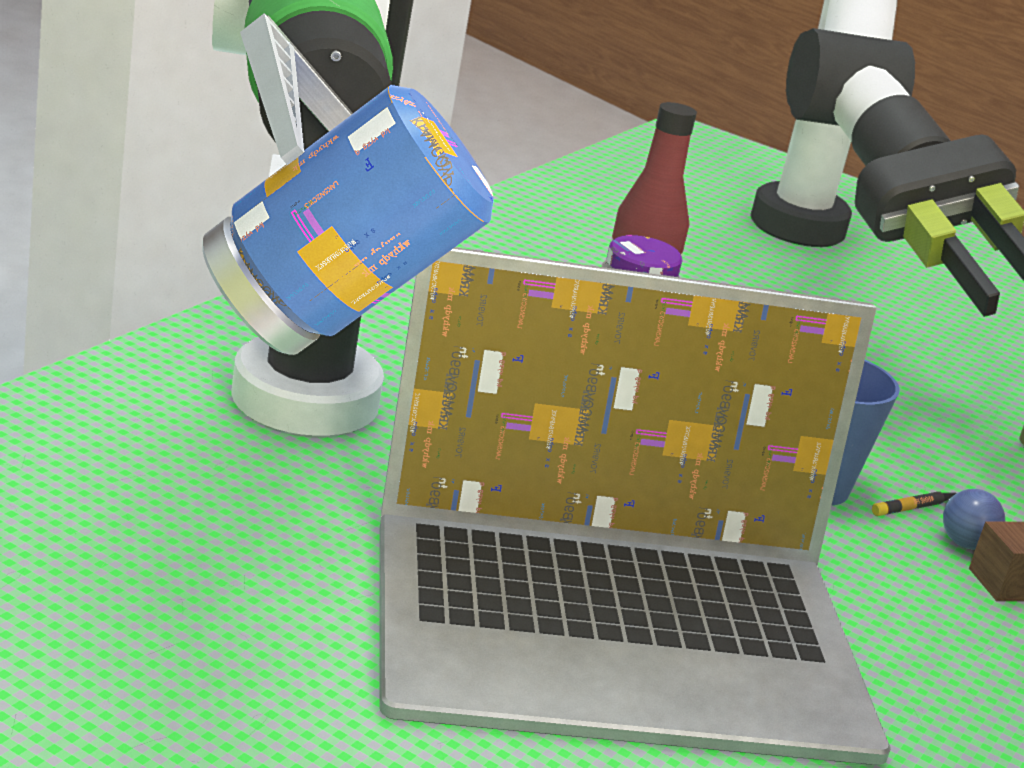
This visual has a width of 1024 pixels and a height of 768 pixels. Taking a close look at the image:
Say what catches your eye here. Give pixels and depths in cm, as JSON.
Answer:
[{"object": "jar", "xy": [348, 221], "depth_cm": 68.2}, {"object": "ball", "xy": [970, 515], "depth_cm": 126.5}]

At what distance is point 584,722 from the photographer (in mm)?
1006

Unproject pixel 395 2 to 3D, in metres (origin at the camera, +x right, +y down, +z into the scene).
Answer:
(-0.073, -0.239, 1.076)

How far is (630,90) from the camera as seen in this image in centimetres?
458.6

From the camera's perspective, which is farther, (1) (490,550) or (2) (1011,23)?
(2) (1011,23)

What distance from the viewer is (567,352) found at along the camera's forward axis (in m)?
1.144

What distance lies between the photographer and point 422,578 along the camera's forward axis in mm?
1105

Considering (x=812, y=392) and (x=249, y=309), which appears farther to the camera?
(x=812, y=392)

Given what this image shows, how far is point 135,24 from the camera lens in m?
2.190

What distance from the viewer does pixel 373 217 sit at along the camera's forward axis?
681 millimetres

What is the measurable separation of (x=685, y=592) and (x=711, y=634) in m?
0.045

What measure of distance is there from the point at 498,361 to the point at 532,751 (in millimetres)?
273

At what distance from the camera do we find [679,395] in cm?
116.2

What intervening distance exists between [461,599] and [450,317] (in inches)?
7.27

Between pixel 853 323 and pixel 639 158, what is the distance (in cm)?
82.8

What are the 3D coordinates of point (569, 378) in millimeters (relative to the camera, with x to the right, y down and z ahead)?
(39, -4, 1150)

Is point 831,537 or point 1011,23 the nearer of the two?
point 831,537

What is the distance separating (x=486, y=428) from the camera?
115.5 centimetres
